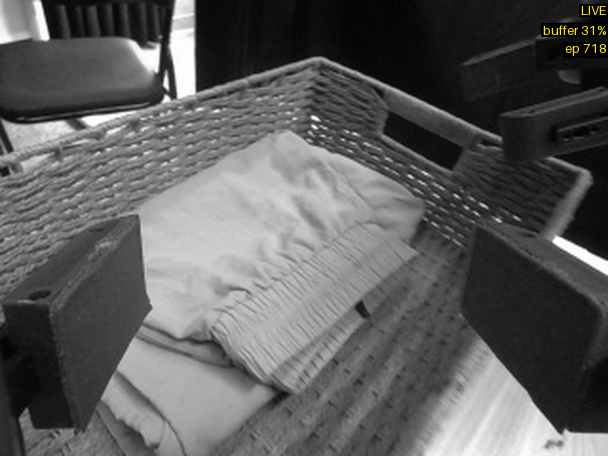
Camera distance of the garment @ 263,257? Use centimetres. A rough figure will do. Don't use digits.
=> thirty-one centimetres
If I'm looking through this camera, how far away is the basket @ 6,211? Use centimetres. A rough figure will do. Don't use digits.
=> twenty-four centimetres
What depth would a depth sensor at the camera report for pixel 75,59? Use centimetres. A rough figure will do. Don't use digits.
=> ninety-eight centimetres
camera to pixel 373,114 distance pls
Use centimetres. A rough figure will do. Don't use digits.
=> forty centimetres
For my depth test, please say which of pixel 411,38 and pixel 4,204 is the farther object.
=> pixel 411,38
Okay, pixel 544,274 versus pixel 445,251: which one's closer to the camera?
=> pixel 544,274
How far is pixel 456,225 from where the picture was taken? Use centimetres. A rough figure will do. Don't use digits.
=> forty centimetres
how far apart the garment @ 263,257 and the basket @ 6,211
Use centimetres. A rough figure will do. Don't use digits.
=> seventeen centimetres
